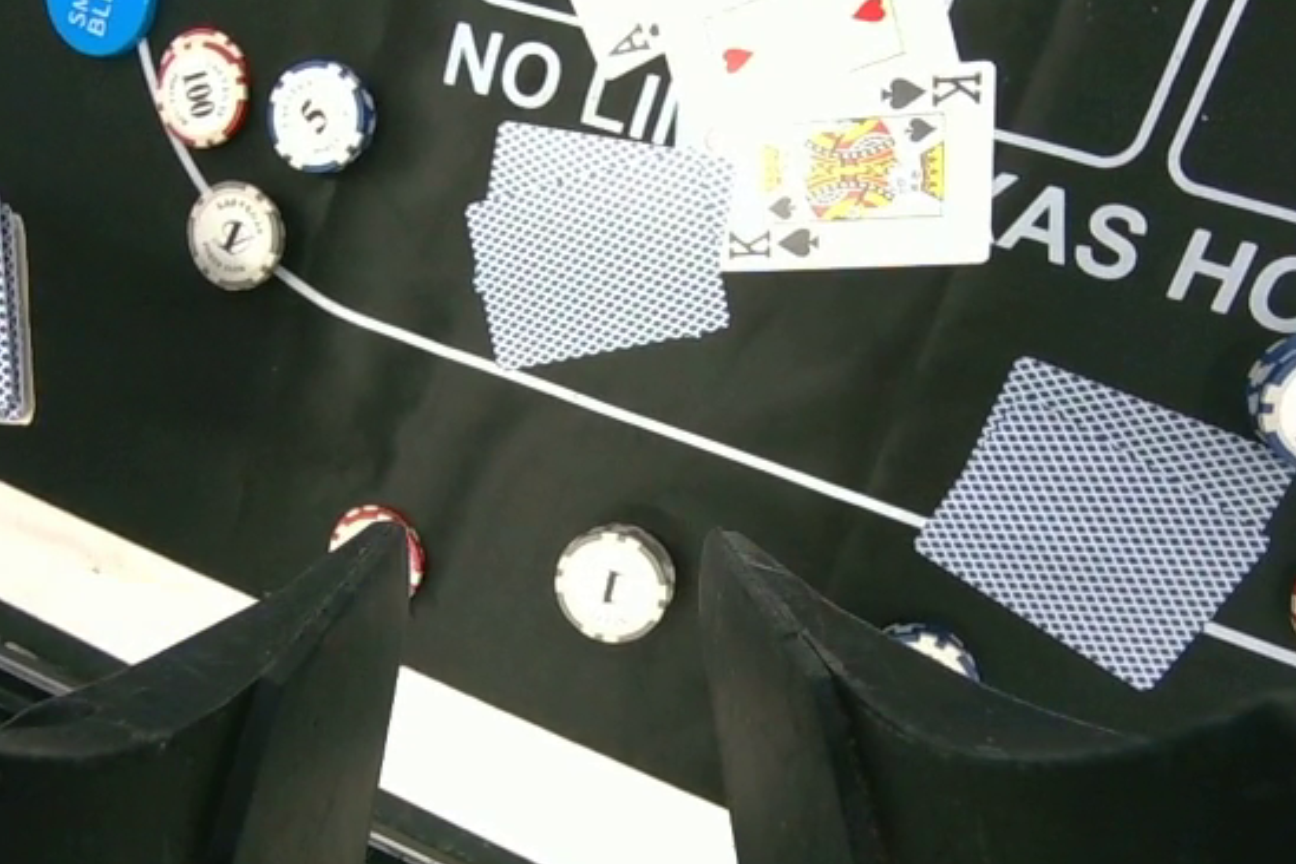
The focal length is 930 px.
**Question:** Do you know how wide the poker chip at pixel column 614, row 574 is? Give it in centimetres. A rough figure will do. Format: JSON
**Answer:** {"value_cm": 4}

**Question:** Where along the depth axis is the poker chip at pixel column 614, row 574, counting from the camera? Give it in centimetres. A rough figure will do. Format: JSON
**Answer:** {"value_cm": 32}

